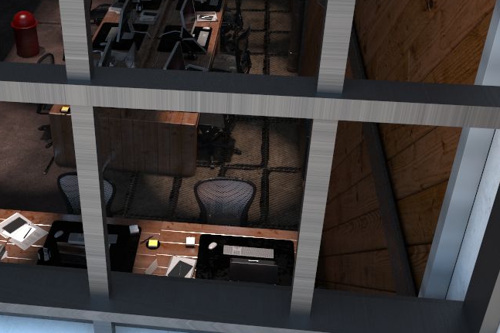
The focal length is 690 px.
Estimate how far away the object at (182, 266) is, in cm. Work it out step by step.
Opposite edges: (168, 266), (195, 268)
Real size ≈ 23.3 cm
Size in pixels = sqrt((195 - 168)^2 + (268 - 266)^2) = 27 px
Distance from the camera = focal length * real size / size in pixels = 690 * 23.3 / 27 = 595.4 cm
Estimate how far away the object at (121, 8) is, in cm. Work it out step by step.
Opposite edges: (109, 6), (131, 10)
Real size ≈ 33.3 cm
Size in pixels = sqrt((131 - 109)^2 + (10 - 6)^2) = 22 px
Distance from the camera = focal length * real size / size in pixels = 690 * 33.3 / 22 = 1044.4 cm
